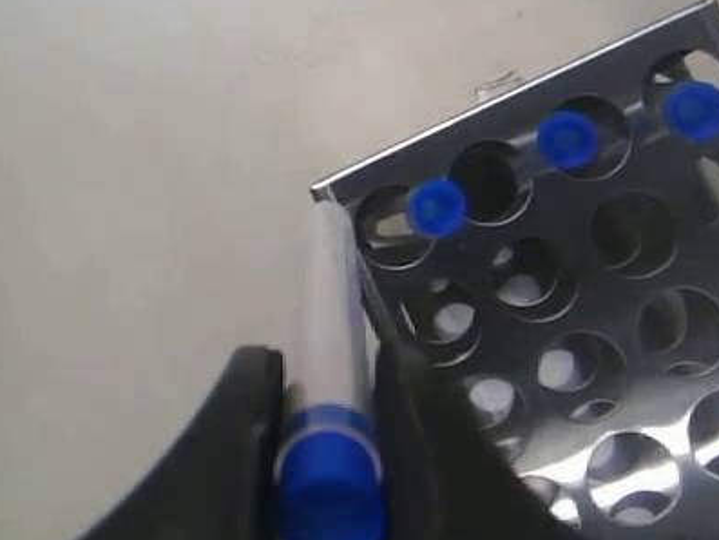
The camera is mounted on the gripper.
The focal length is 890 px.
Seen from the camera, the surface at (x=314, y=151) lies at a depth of 309 millimetres.
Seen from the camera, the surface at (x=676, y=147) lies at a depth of 216 millimetres.
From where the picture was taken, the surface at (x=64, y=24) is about 317 millimetres away.
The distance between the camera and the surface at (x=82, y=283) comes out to 319 millimetres.
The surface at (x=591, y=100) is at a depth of 218 millimetres.
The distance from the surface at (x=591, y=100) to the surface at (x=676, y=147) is 23 millimetres.
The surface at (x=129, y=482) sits 319 millimetres from the camera.
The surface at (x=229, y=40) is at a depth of 310 millimetres.
